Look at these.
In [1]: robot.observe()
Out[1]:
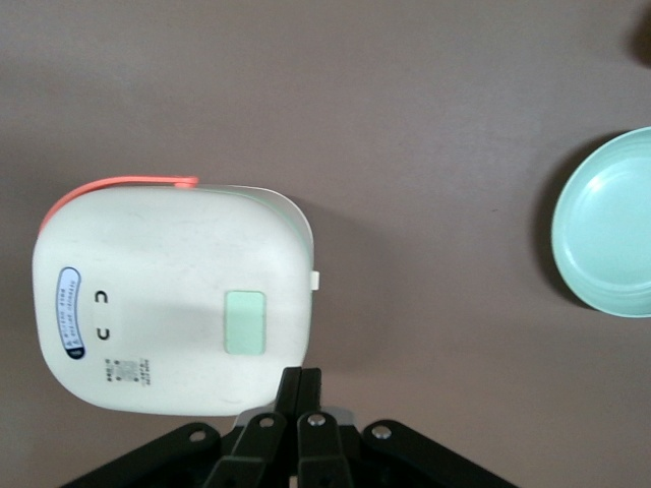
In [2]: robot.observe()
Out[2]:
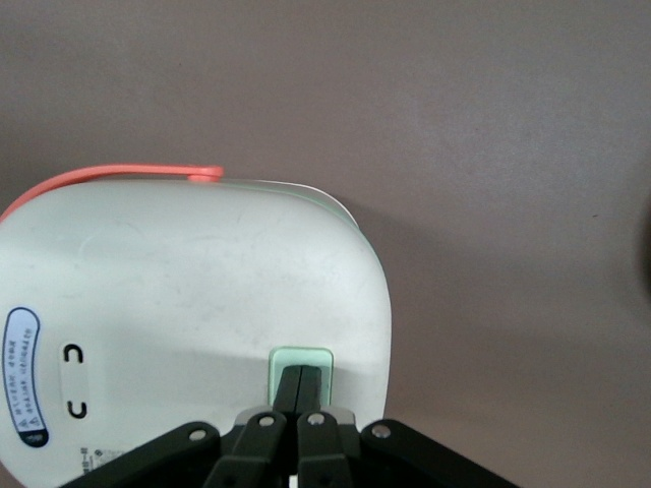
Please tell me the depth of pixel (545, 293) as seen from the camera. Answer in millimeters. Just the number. 338
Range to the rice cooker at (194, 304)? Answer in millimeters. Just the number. 152
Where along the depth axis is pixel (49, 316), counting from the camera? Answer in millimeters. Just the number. 154
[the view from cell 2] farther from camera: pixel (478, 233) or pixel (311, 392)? pixel (478, 233)
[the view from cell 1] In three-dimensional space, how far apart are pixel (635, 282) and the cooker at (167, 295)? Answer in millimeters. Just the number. 470
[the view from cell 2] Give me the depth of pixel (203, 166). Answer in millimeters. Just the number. 323
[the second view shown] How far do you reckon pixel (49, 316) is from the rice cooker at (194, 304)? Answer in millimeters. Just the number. 59
